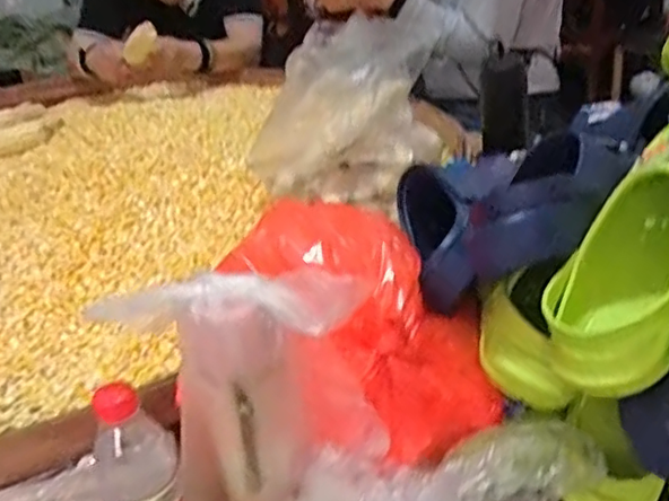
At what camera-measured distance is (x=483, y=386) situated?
613 millimetres

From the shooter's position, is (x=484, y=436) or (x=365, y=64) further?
(x=365, y=64)

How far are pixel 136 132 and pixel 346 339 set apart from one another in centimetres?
84.1

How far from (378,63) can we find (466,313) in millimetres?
406

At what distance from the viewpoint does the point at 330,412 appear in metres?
0.57

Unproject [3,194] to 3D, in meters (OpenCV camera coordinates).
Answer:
(-0.535, -0.091, 1.166)

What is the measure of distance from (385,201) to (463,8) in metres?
0.68

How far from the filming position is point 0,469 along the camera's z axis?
62.4 cm

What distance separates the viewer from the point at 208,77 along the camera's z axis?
1719 mm

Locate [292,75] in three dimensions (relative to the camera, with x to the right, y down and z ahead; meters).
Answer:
(-0.054, -0.223, 0.891)

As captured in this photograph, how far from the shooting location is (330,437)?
57.2 cm

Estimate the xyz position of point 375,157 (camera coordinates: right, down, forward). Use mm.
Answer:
(56, -125, 934)

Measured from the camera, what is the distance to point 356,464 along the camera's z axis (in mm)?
579

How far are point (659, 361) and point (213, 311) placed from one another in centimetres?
32.3

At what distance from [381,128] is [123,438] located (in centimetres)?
53.9

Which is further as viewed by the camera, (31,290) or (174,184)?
(174,184)

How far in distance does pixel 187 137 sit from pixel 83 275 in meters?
0.34

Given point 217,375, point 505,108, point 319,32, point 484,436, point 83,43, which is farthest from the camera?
point 83,43

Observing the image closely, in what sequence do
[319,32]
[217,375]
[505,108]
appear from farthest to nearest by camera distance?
1. [505,108]
2. [319,32]
3. [217,375]

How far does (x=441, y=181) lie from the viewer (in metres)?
0.75

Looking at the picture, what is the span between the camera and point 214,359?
51.7cm

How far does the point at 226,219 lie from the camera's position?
102.6cm

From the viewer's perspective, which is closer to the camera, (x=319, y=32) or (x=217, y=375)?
(x=217, y=375)
